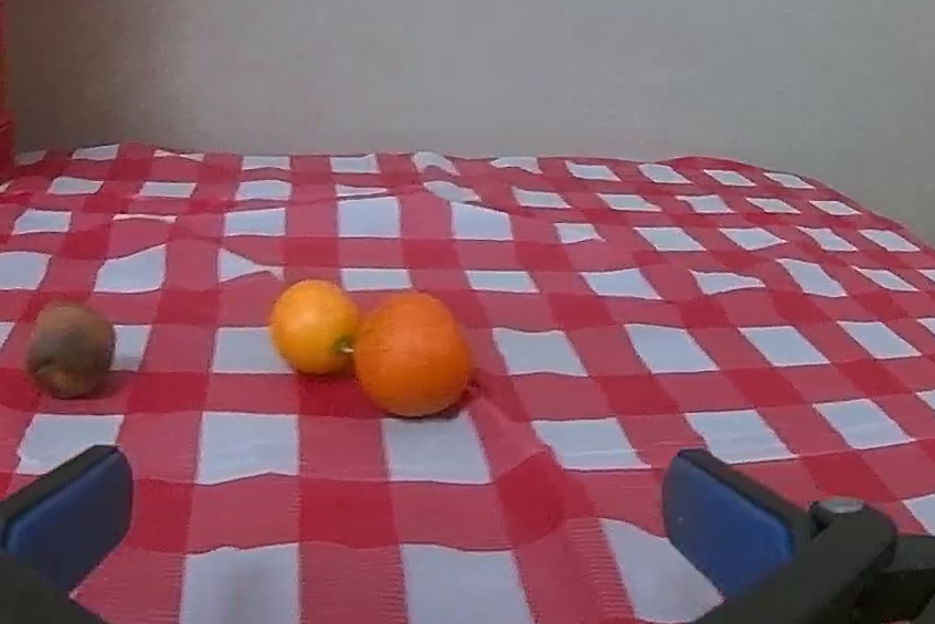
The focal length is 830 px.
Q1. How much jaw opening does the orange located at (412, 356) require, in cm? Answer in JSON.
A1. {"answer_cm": 3.4}

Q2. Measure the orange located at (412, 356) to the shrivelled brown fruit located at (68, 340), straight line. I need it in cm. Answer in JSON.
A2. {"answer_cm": 10.7}

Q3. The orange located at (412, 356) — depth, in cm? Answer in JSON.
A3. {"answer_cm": 24.6}

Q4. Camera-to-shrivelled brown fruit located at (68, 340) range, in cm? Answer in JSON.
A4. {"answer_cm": 24.2}

